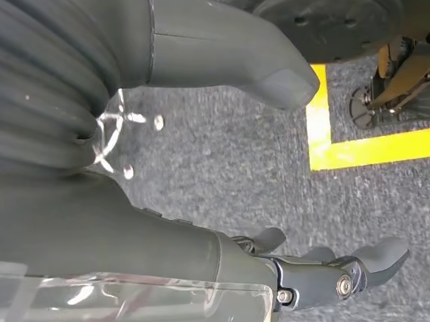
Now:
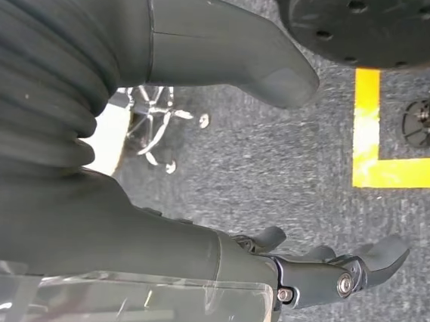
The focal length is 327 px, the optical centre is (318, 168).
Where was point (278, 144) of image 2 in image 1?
[236, 139]
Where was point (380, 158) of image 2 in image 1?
[333, 141]
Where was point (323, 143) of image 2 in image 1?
[279, 134]
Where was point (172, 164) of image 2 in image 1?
[130, 169]
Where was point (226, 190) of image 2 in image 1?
[189, 187]
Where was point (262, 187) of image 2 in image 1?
[225, 180]
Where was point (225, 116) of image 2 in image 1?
[180, 116]
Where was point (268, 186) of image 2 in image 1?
[231, 179]
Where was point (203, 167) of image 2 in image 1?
[163, 168]
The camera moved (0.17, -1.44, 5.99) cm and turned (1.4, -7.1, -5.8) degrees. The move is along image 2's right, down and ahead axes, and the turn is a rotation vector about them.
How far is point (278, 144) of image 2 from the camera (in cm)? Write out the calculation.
In image 1: (236, 139)
Lens distortion: small
Corrected for the turn = (236, 139) rotated by (-1.4, 7.1, 5.8) degrees = (281, 142)
Parallax in x = 281 - 278 = 3 px, too small to triangulate
Depth by eye ≈ 87.7 cm
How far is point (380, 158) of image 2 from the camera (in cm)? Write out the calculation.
In image 1: (333, 141)
Lens distortion: small
Corrected for the turn = (333, 141) rotated by (-1.4, 7.1, 5.8) degrees = (376, 152)
Parallax in y = 152 - 158 = -6 px, too small to triangulate
Depth by eye ≈ 71.6 cm
